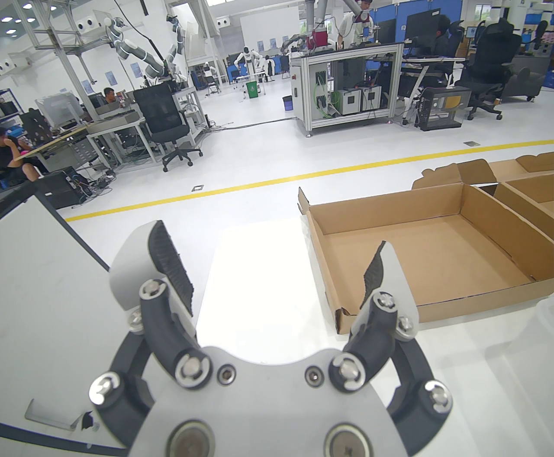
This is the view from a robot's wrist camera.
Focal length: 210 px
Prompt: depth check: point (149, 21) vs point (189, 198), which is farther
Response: Point (149, 21)

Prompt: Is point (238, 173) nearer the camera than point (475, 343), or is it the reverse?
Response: Point (475, 343)

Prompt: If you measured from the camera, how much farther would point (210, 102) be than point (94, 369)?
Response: About 533 cm

